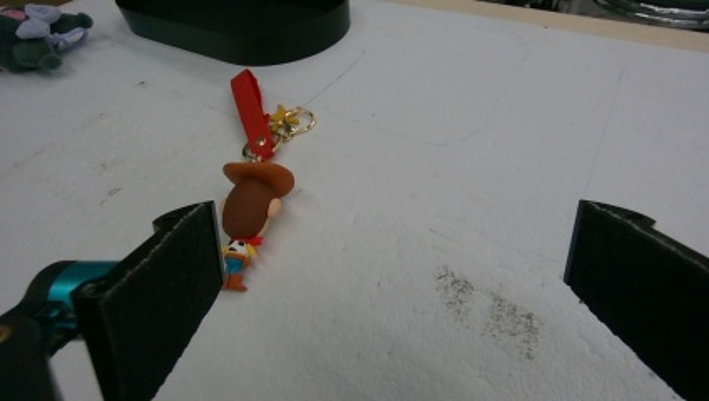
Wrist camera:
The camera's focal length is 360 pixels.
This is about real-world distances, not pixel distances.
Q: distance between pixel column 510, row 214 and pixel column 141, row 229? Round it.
22 cm

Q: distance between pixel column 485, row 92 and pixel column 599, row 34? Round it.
14 cm

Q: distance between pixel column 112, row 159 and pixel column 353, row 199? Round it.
18 cm

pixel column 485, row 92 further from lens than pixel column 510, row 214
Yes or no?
yes

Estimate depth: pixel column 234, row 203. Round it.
19 cm

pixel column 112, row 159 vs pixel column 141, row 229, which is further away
pixel column 112, row 159

